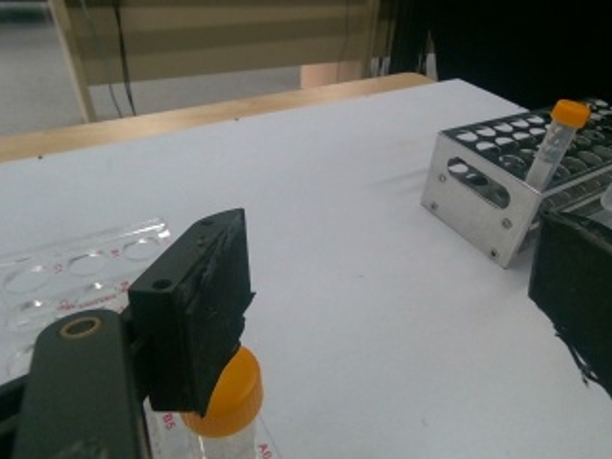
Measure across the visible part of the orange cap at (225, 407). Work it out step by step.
True size ≈ 2.0 cm
Opposite edges: (202, 434), (259, 370)
Apparent size = sqrt((259 - 202)^2 + (434 - 370)^2) = 86 px
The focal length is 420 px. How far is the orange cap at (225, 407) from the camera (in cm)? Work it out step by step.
Depth = focal length * true size / apparent size = 420 * 2.0 / 86 = 9.8 cm
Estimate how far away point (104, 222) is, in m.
0.325
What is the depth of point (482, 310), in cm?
29.2
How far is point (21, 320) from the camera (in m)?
0.169
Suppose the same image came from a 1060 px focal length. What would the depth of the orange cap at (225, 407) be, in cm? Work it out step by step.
Depth = focal length * true size / apparent size = 1060 * 2.0 / 86 = 24.7 cm
